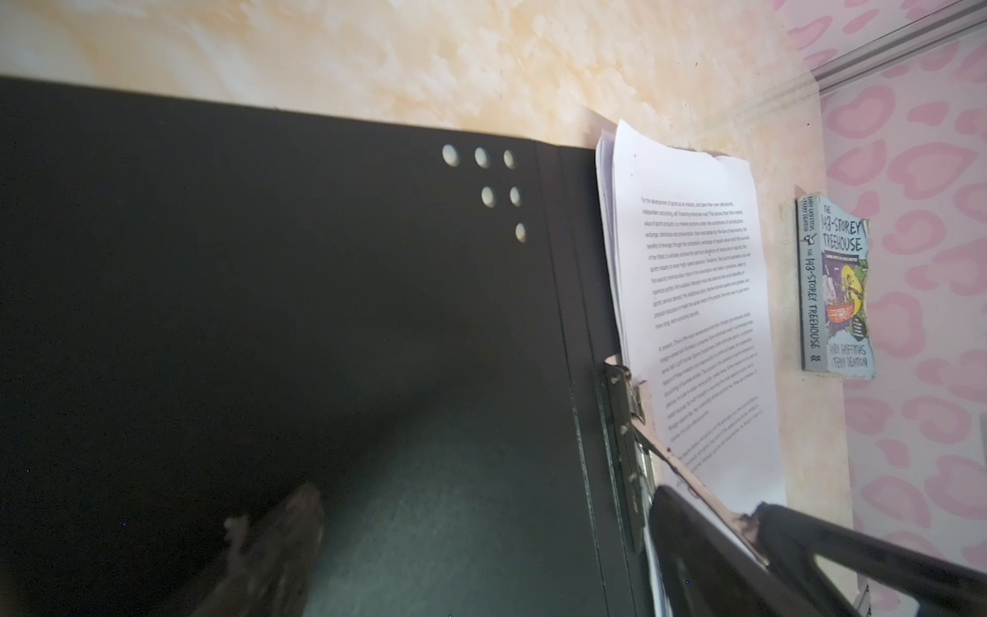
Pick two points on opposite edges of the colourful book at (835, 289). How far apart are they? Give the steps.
True span ≈ 19.7 cm
Opposite edges: (832, 202), (839, 376)
Apparent span = √((839 − 832)² + (376 − 202)²) = 174 px
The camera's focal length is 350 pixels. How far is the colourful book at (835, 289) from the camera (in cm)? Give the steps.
Depth = focal length × true span ÷ apparent span = 350 × 19.7 ÷ 174 = 39.6 cm
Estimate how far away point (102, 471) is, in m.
0.075
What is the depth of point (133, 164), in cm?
8.2
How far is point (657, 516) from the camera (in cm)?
9.0
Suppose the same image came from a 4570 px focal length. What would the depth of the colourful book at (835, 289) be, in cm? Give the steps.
Depth = focal length × true span ÷ apparent span = 4570 × 19.7 ÷ 174 = 517.4 cm
